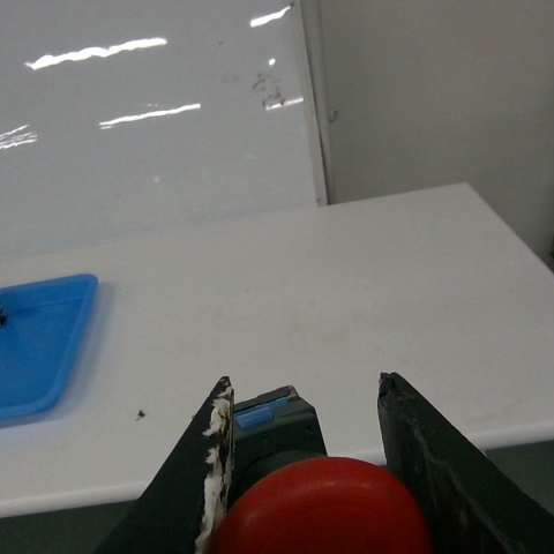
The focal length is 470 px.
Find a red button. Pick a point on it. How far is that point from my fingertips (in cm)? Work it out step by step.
Where the fingertips would meet: at (308, 393), depth ~ 10.0 cm
Red button: at (322, 509), depth ~ 6.6 cm
Ahead = object depth - fingertip depth = 6.6 - 10.0 = -3.4 cm
Right of the fingertips ~ -0.1 cm
Down from the fingertips ~ 0.9 cm
Total distance = sqrt(ahead**2 + right**2 + down**2) = sqrt((-3.4)**2 + (-0.1)**2 + 0.9**2) = 3.5 cm
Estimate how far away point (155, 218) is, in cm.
83.9
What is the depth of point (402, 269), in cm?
64.8
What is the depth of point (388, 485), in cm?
7.1
